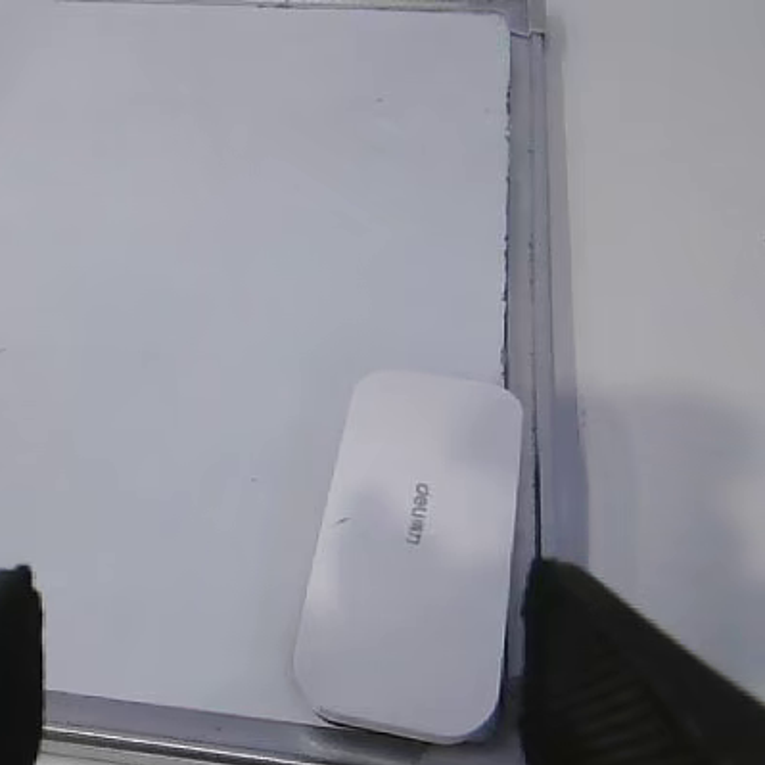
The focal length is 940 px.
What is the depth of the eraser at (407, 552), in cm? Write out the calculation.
Real span ≈ 6.2 cm
Edge pixels: (318, 538), (511, 570)
Span in pixels = sqrt((511 - 318)^2 + (570 - 538)^2) = 196 px
Distance from the camera = focal length * real span / span in pixels = 940 * 6.2 / 196 = 29.7 cm
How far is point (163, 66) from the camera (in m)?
0.519
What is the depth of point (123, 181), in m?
0.464
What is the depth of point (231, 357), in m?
0.395
